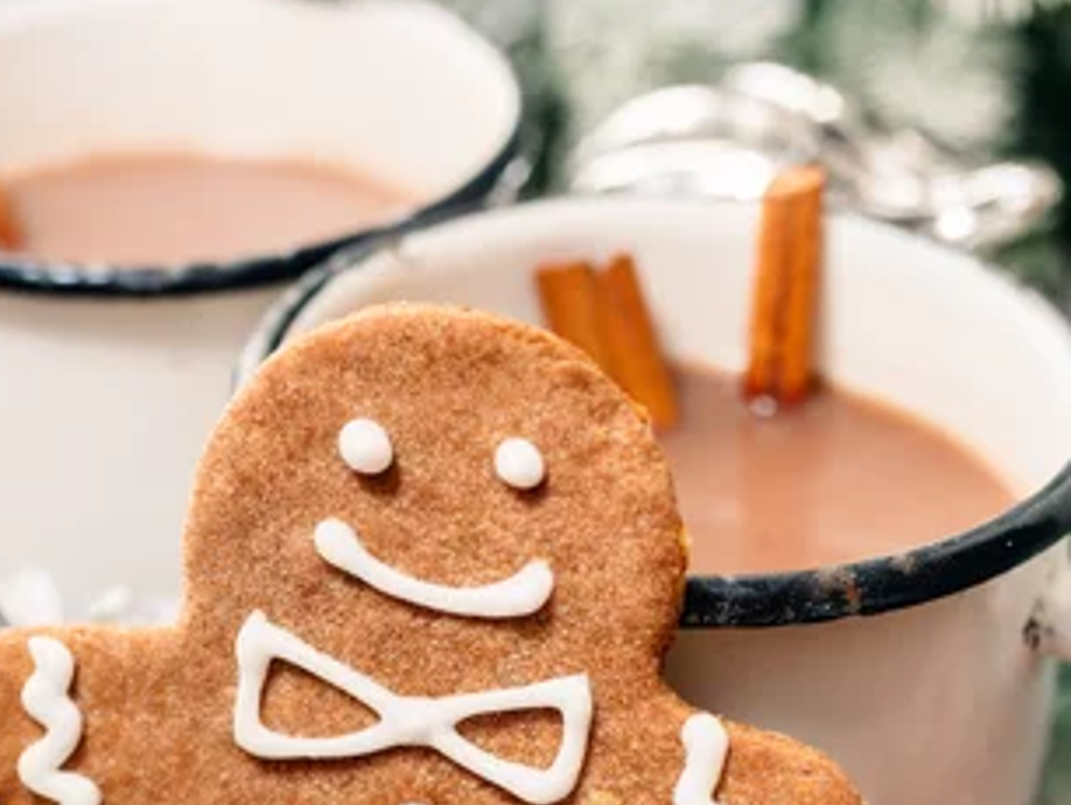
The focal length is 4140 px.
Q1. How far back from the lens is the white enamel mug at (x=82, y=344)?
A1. Its depth is about 18.2 inches.

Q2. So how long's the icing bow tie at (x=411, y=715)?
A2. Probably 1.3 inches.

